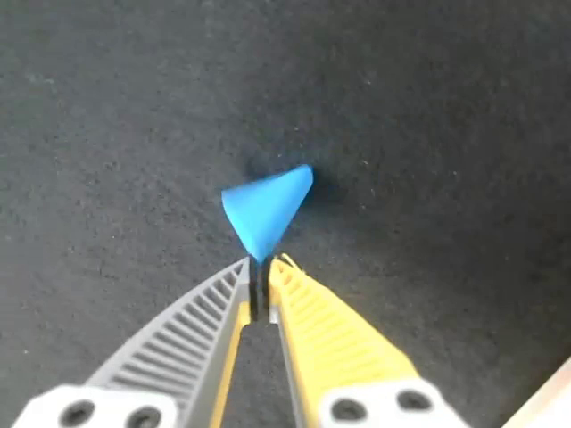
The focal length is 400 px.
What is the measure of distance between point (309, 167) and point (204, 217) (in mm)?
46

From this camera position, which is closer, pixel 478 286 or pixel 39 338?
pixel 478 286

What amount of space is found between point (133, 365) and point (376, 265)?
0.289 ft

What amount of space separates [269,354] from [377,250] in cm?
5.9

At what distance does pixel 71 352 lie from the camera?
183 mm

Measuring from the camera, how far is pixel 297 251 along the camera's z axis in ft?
0.49

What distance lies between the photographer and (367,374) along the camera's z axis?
8.2 cm

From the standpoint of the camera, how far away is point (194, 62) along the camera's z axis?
0.15 metres

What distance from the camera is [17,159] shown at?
0.579ft

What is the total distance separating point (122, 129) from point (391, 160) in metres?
0.10

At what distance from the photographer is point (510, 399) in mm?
137

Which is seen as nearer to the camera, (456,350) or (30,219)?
(456,350)

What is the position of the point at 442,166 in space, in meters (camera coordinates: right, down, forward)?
(0.054, -0.014, 0.133)

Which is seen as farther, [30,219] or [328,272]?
[30,219]

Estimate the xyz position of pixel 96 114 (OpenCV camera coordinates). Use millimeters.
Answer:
(-72, -38, 163)

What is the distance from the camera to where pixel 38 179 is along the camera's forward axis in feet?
0.57

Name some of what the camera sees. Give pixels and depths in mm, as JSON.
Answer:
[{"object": "blue triangle", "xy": [265, 209], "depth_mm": 128}]

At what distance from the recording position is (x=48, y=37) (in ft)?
0.54
